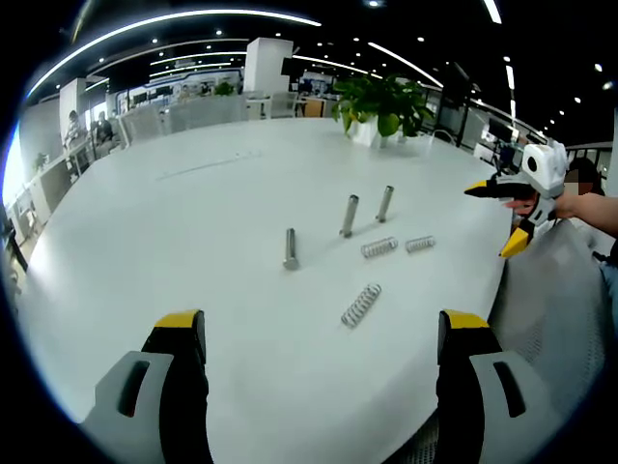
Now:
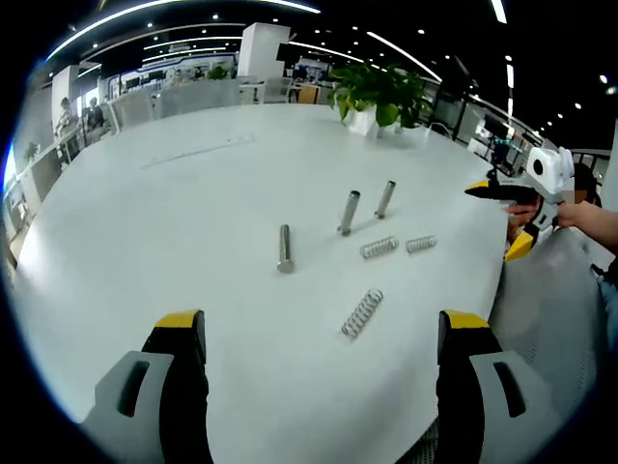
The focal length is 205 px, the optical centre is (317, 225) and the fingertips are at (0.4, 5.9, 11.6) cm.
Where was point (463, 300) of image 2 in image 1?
[462, 297]
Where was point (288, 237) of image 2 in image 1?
[293, 239]
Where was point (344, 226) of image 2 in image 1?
[345, 229]
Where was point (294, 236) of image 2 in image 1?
[299, 238]
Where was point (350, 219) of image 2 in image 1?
[350, 222]
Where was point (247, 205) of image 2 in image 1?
[255, 212]
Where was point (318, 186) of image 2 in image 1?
[321, 194]
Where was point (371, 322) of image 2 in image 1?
[370, 312]
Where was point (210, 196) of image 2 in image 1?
[220, 205]
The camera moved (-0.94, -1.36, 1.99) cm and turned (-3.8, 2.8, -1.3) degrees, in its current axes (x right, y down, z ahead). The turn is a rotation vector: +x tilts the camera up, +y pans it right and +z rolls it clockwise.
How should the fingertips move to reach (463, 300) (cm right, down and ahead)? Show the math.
Match in image 1: (462, 297)
Lens distortion: too large to triangulate
Depth ≈ 19.6 cm
Right of the camera ≈ 18.3 cm
Down from the camera ≈ 9.4 cm
Offset = (right, down, depth) - fingertips = (18.3, 9.4, 19.6) - (0.4, 5.9, 11.6) = (17.9, 3.5, 8.0) cm
Between the fingers? no
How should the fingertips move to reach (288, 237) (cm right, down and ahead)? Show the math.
Match in image 1: (293, 239)
Lens distortion: small
Corrected for the turn = (293, 239) rotated by (3.8, -2.8, 1.3) degrees = (283, 225)
Disparity in y = 225 - 237 = -12 px
Pixels from centre = 225 - 225 = 0 px
Depth = (focal length × move down - pixels from centre × move ahead) / disparity = (205 × (-1.36) - 0 × 1.99) / (-12) = (-278.8 - 0) / (-12) = -278.8 / (-12) = 23.2 cm
Right of the camera = (x - centre x) × depth / focal length = (288 - 317) × 23.2 / 205 = -3.3 cm
Down from the camera = (y - centre y) × depth / focal length = (237 - 225) × 23.2 / 205 = 1.4 cm
Offset = (right, down, depth) - fingertips = (-3.3, 1.4, 23.2) - (0.4, 5.9, 11.6) = (-3.7, -4.5, 11.6) cm
Between the fingers? no
